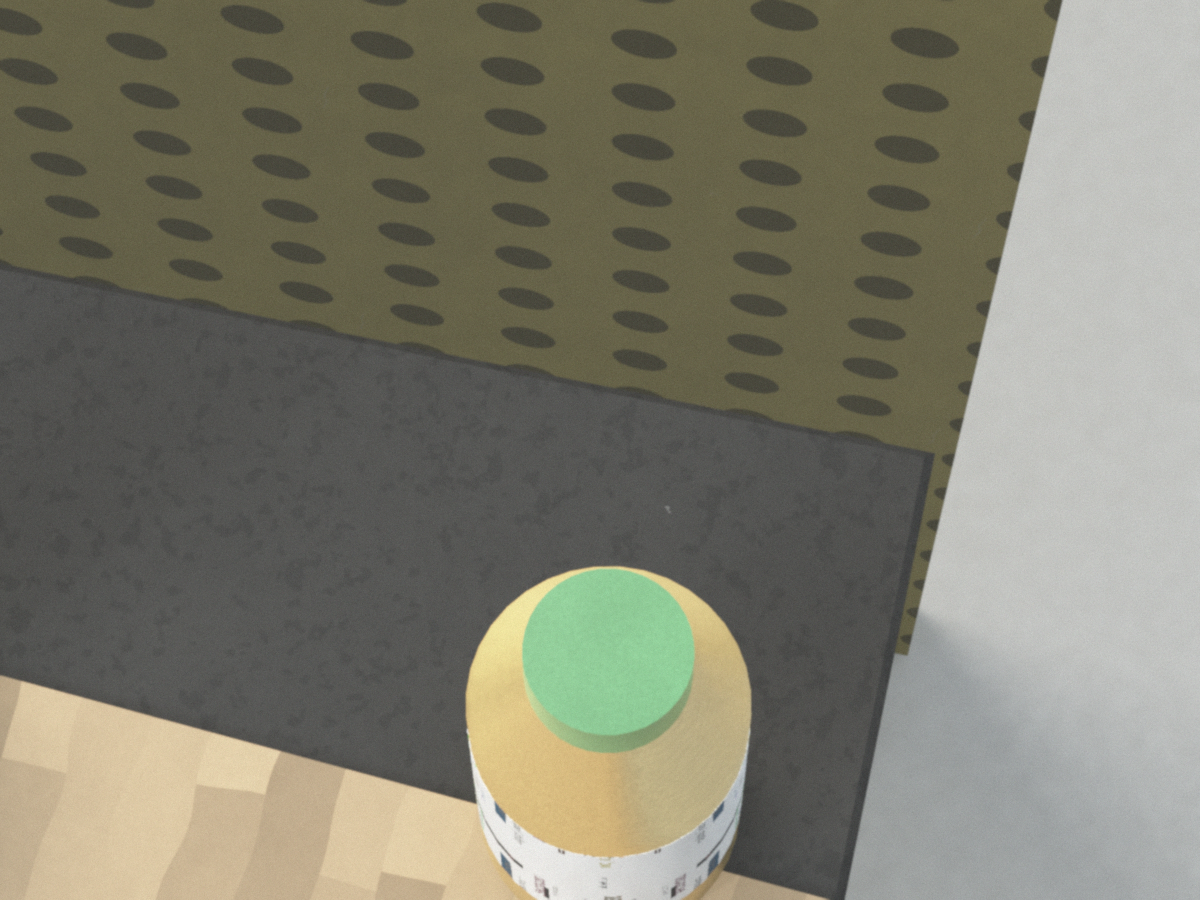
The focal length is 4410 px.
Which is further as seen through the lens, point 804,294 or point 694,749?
point 804,294

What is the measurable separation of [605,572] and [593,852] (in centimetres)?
6.0

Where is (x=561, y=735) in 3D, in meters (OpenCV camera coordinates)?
(-0.007, 0.050, 0.771)

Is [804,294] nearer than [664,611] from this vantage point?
No

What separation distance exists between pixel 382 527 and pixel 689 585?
6.4cm

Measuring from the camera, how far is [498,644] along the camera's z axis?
0.80 m

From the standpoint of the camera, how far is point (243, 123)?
4.395 feet

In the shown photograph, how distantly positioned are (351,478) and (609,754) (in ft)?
0.47

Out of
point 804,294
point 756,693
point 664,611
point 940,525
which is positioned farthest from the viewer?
point 940,525

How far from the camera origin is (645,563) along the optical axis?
89.5cm

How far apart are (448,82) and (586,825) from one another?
516mm

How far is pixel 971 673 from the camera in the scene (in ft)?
5.69

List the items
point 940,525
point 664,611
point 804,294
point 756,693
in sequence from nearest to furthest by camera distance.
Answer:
point 664,611
point 756,693
point 804,294
point 940,525

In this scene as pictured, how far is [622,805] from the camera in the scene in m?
0.79

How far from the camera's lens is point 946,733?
68.02 inches

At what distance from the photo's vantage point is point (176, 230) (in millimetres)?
1446

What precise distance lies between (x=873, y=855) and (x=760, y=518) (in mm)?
831

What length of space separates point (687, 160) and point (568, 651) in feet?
1.77

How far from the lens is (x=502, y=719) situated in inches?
31.00

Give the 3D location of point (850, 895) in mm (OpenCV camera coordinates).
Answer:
(97, 172, 1708)

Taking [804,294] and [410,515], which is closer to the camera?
[410,515]

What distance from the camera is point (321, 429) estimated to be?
904mm

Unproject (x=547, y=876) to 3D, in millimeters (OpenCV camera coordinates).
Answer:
(-10, 80, 830)
